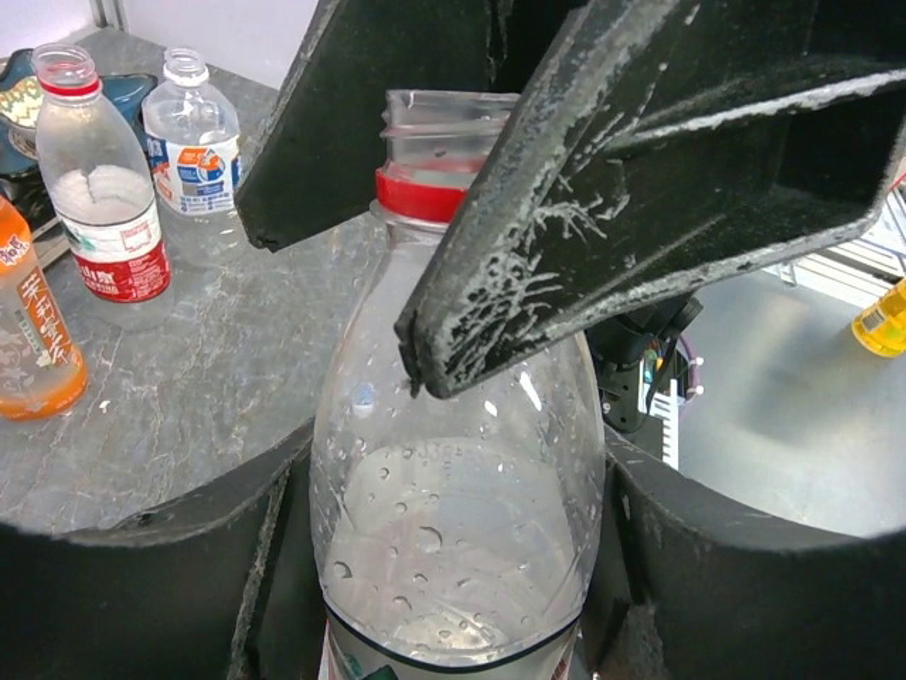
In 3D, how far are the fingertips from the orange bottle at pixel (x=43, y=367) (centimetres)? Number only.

36.0

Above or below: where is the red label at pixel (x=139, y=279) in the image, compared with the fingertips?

above

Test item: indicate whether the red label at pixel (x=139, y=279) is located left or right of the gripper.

left

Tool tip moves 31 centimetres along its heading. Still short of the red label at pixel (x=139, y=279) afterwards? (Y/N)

N

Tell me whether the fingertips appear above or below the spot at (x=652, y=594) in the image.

above

